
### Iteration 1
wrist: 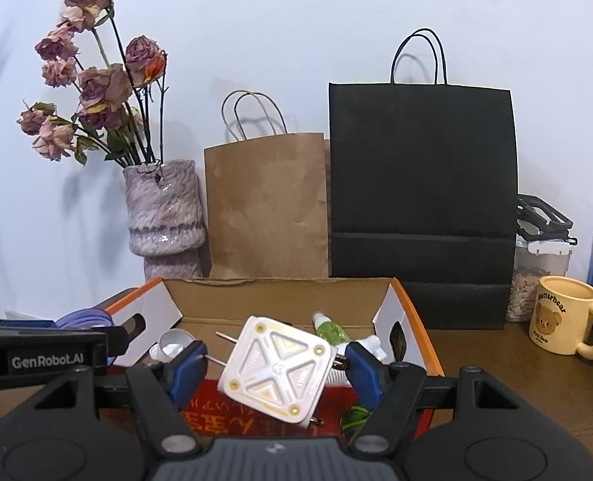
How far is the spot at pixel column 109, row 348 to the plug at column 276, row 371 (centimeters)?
8.9
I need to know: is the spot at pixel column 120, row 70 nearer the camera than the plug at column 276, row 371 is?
No
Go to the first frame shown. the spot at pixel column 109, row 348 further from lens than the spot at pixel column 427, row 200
No

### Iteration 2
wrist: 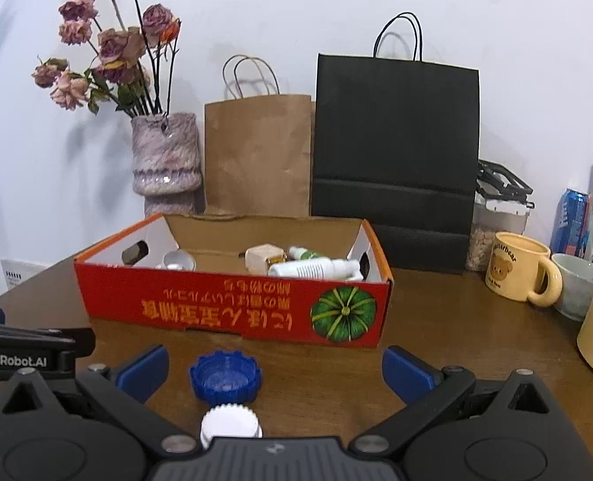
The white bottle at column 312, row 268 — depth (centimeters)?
30.2

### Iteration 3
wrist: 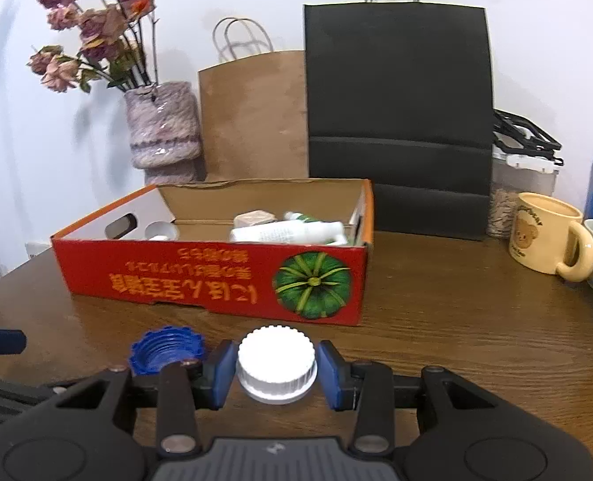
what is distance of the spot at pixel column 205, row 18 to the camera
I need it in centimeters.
50.7
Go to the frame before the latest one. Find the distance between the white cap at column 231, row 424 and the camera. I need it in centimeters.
18.2
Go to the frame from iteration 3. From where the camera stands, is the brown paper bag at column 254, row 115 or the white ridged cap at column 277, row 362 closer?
white ridged cap
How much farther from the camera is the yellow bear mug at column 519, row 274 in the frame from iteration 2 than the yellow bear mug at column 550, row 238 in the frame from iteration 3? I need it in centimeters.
8.3
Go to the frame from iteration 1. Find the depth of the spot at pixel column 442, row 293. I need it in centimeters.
40.1
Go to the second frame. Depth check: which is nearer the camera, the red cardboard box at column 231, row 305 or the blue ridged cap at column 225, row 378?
blue ridged cap
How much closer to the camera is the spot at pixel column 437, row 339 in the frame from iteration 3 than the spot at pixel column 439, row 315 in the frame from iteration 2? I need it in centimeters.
12.7
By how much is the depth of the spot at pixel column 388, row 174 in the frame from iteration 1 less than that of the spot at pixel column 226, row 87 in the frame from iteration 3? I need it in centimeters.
10.5
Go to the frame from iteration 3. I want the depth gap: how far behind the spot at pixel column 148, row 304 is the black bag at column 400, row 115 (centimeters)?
10.0
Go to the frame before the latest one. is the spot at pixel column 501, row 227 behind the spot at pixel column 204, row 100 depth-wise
No
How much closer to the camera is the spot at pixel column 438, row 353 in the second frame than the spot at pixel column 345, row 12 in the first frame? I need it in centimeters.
16.8
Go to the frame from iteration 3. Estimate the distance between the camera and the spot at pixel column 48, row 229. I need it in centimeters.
90.2
